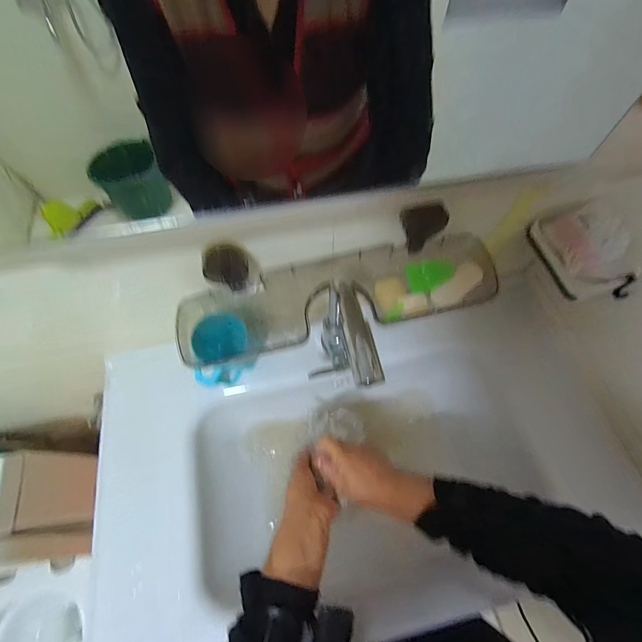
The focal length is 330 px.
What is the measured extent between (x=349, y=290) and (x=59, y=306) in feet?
3.12

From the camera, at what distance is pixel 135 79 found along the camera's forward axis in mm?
506

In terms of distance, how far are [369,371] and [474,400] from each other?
1.295ft

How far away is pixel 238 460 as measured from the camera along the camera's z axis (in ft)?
1.89

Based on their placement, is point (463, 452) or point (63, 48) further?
point (63, 48)

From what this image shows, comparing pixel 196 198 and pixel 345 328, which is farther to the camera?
pixel 196 198

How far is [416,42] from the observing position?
0.47m

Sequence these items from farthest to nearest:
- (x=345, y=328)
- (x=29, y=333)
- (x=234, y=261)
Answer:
1. (x=29, y=333)
2. (x=234, y=261)
3. (x=345, y=328)

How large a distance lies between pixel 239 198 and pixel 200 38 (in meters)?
0.22

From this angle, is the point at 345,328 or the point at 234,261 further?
the point at 234,261

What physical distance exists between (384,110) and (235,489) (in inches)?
27.01

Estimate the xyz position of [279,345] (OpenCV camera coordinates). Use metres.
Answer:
(-0.058, 0.034, 0.462)

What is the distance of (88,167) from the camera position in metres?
2.28

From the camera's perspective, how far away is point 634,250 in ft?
1.61

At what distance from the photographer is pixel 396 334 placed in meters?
0.67

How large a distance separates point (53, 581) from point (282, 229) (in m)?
1.19

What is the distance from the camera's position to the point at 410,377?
0.67 meters

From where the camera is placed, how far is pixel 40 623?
90.1 cm

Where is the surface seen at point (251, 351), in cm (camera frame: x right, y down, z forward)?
(-10.0, 4.4, 46.7)

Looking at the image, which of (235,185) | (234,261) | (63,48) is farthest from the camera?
(63,48)

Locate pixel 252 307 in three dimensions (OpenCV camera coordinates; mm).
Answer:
(-101, -20, 483)

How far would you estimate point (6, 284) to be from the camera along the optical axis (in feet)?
2.65

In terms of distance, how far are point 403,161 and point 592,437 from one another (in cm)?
57.2
